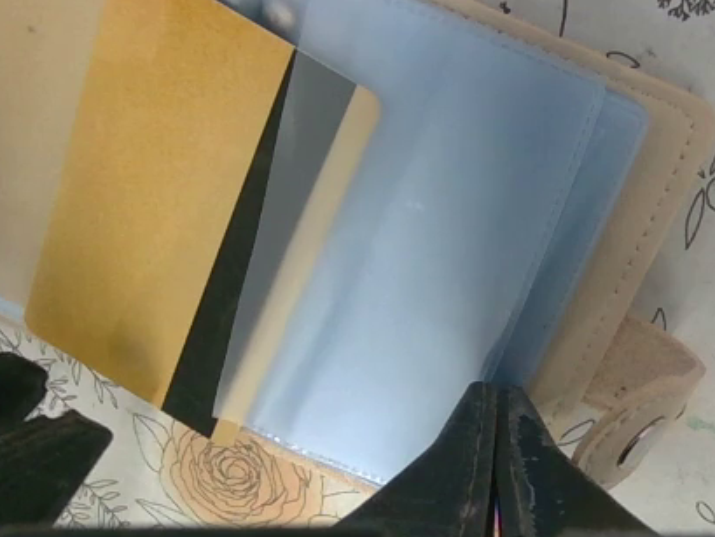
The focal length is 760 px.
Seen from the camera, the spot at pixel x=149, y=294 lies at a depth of 165 mm.
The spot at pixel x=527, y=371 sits 142 mm from the camera.
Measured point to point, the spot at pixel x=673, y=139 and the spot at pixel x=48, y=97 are 118 mm apart.
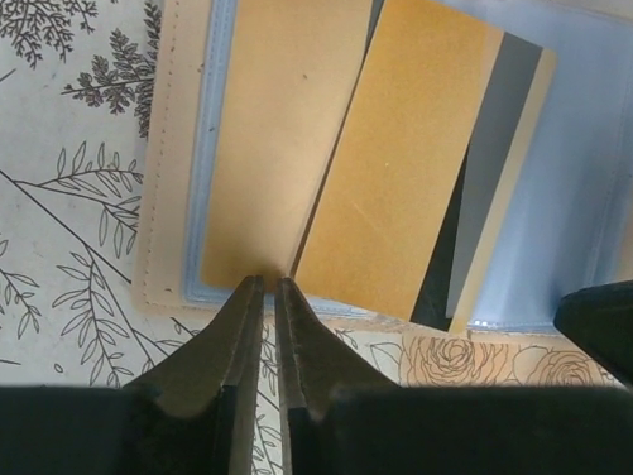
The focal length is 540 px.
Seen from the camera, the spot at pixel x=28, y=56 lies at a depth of 134 mm.
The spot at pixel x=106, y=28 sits 138 mm from the camera.
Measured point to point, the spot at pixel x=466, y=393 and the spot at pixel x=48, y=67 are 139 mm apart.
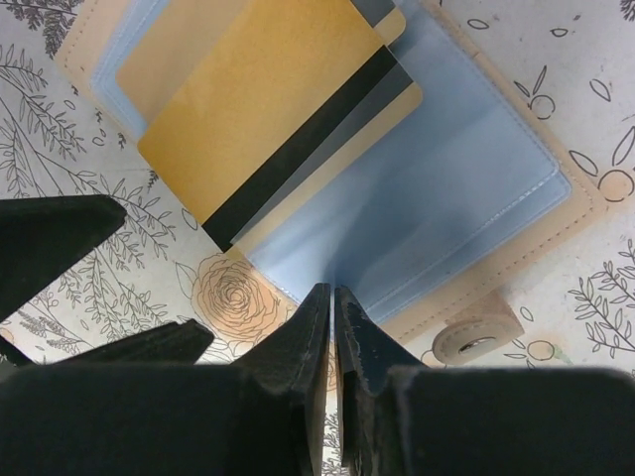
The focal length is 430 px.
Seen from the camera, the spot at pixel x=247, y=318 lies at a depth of 173 mm.
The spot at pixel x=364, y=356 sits 83 mm from the camera.
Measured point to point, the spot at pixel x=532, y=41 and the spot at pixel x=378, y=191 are 59 mm apart.
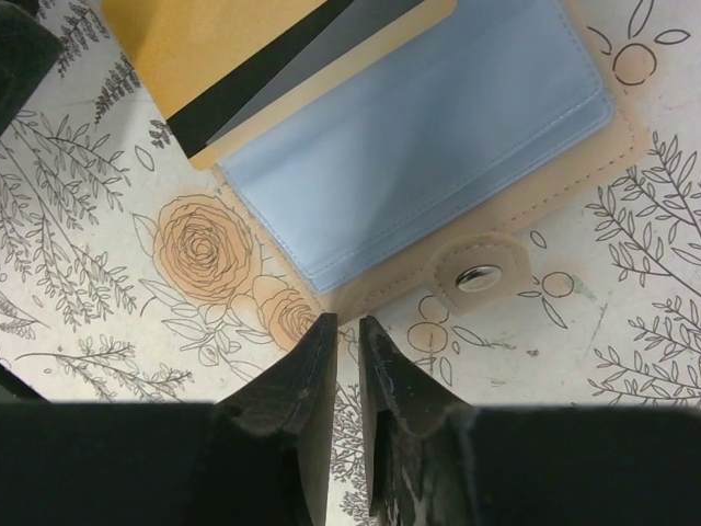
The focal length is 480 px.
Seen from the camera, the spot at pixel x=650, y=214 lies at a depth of 123 mm.
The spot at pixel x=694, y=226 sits 121 mm from the camera.
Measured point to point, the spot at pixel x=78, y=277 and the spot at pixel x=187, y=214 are 59 mm apart.
